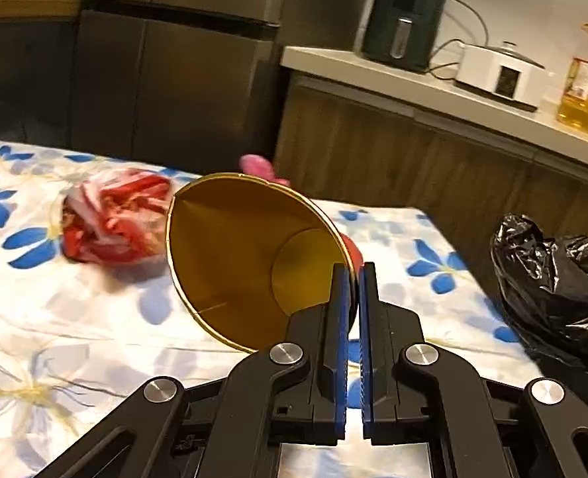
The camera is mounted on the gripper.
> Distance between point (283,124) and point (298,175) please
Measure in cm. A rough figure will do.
14
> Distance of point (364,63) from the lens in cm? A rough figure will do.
96
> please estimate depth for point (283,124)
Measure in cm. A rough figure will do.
100
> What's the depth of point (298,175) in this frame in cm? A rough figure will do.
104
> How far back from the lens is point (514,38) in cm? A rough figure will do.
110
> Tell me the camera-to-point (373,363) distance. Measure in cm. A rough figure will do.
9
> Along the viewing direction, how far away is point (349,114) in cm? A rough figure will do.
92
